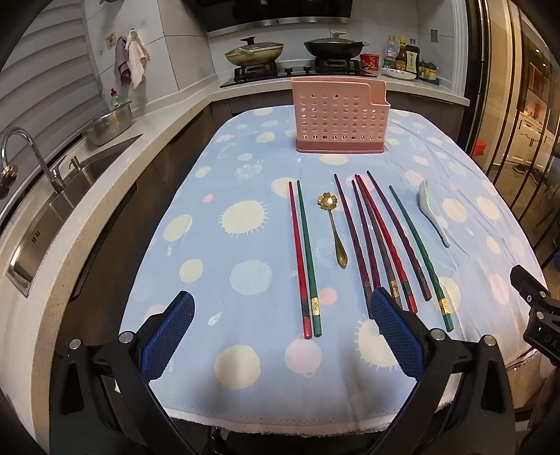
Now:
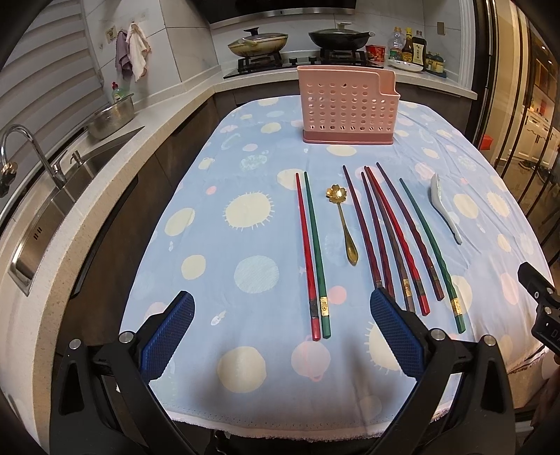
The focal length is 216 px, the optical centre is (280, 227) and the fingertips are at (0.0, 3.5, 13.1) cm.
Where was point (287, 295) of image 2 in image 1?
[280, 296]
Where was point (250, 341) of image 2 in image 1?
[245, 339]
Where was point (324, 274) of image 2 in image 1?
[315, 276]
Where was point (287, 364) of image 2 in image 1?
[280, 362]
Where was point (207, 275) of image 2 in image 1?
[204, 278]
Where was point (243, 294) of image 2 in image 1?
[239, 296]
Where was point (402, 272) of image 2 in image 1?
[390, 274]
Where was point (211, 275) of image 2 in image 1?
[208, 278]
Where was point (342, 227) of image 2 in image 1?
[332, 232]
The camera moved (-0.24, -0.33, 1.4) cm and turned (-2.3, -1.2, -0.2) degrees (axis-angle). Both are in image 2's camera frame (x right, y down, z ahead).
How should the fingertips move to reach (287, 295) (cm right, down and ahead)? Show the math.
Same point in image 1: (280, 296)
Lens distortion: small
Corrected for the turn = (280, 296) rotated by (2.3, 1.2, 0.2) degrees = (284, 287)
Disparity in y = 287 - 295 = -8 px, too small to triangulate
Estimated depth ~ 20.4 cm
Right of the camera ~ 0.7 cm
Down from the camera ~ 6.7 cm
Offset = (right, down, depth) - fingertips = (0.7, 6.7, 20.4) - (0.0, 3.5, 13.1) = (0.7, 3.2, 7.3) cm
Is that point where the fingertips would close? no
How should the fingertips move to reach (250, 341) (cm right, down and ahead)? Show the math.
Same point in image 1: (245, 339)
Lens distortion: too large to triangulate
Estimated depth ~ 17.8 cm
Right of the camera ~ -2.8 cm
Down from the camera ~ 10.5 cm
Offset = (right, down, depth) - fingertips = (-2.8, 10.5, 17.8) - (0.0, 3.5, 13.1) = (-2.8, 7.0, 4.7) cm
Is that point where the fingertips would close? no
